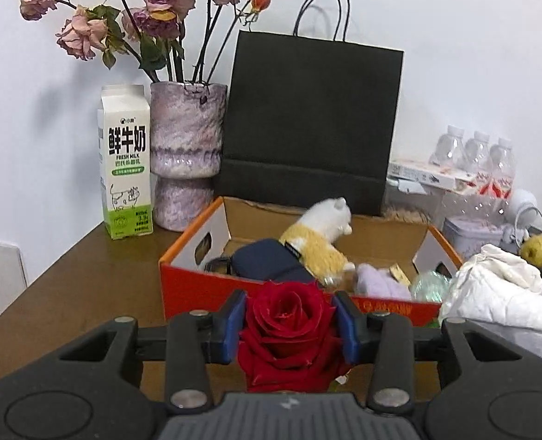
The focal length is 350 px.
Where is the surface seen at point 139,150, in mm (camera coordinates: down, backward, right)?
(-103, -484, -197)

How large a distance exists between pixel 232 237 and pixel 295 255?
0.163m

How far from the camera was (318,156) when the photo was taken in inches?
19.97

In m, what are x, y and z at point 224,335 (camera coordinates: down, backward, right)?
(0.036, -0.103, -0.015)

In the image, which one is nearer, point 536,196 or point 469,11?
point 469,11

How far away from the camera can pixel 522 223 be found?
0.572 meters

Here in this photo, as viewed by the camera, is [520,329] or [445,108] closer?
[520,329]

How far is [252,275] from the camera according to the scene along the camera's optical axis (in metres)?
0.372

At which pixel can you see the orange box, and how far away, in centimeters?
(200, 280), 30.7 centimeters

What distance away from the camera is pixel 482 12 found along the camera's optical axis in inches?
19.51

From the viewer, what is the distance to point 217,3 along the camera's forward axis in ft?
1.256

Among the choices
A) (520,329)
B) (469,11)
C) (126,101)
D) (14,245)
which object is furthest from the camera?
(14,245)

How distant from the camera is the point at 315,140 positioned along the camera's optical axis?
0.500 m

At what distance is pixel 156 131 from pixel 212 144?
0.295 ft

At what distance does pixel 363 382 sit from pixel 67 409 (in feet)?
0.924

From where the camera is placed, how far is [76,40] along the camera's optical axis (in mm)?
345

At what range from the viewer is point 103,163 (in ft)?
1.525

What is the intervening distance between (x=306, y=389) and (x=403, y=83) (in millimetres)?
589
